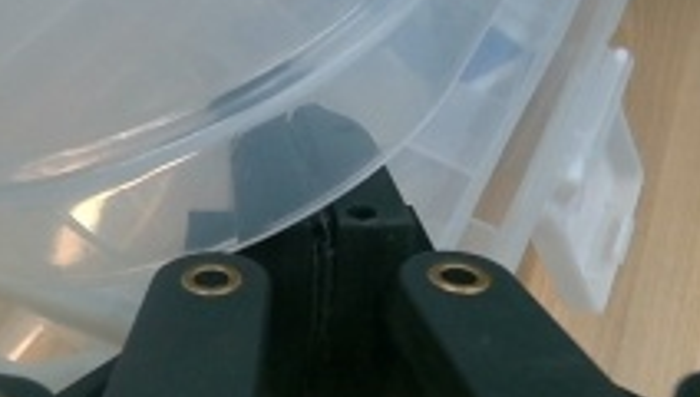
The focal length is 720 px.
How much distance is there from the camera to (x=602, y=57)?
0.776ft

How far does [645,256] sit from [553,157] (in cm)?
13.8

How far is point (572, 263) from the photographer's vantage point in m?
0.225

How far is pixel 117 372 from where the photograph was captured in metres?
0.063

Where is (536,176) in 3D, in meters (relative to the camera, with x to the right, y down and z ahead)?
(0.050, -0.006, 0.205)

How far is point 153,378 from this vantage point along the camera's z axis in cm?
6.3

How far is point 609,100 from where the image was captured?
226 millimetres

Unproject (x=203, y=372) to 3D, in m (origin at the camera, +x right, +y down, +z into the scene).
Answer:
(-0.013, 0.016, 0.064)

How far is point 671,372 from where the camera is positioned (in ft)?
0.950

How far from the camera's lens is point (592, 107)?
0.222 meters

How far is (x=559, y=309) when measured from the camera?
297mm

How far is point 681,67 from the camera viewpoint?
1.332ft

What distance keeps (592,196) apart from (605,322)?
0.070 m

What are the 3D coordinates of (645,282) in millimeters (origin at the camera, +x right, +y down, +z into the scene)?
(119, 34, 314)
